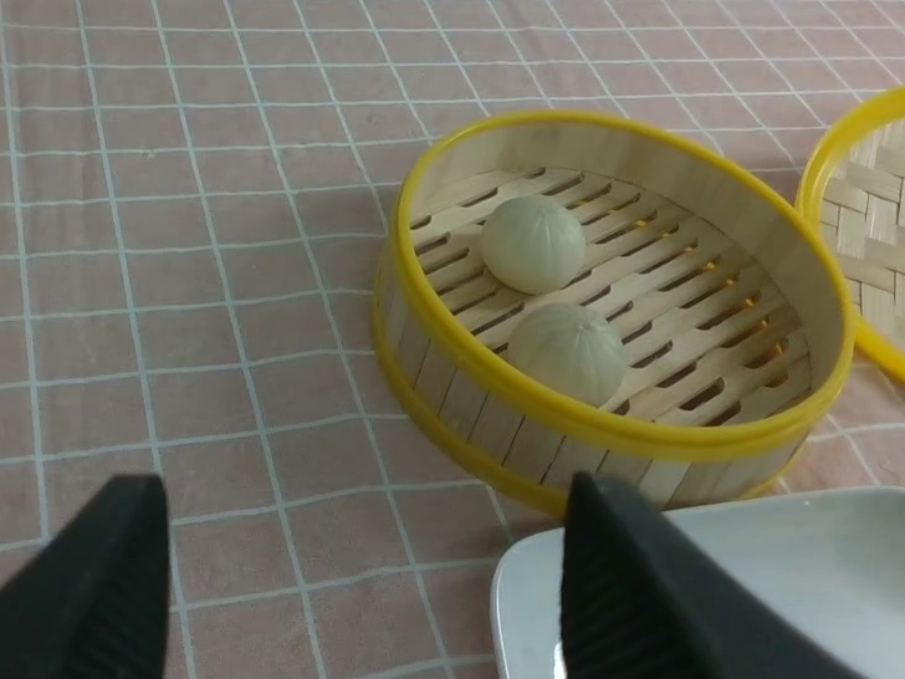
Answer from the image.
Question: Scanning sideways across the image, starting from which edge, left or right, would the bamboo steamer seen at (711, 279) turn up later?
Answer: left

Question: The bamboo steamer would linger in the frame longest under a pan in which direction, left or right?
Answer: right

